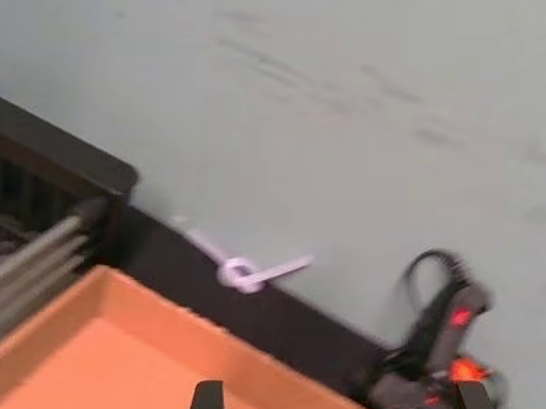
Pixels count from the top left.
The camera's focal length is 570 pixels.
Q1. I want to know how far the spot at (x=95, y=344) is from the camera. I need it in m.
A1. about 0.345 m

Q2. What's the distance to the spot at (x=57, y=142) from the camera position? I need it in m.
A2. about 0.349 m

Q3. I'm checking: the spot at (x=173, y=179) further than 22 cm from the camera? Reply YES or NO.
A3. YES

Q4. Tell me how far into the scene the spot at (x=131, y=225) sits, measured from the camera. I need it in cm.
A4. about 44.5 cm

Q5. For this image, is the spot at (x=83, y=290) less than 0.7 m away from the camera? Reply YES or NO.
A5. YES

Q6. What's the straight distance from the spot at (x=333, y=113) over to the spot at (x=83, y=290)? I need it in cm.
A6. about 17.9 cm

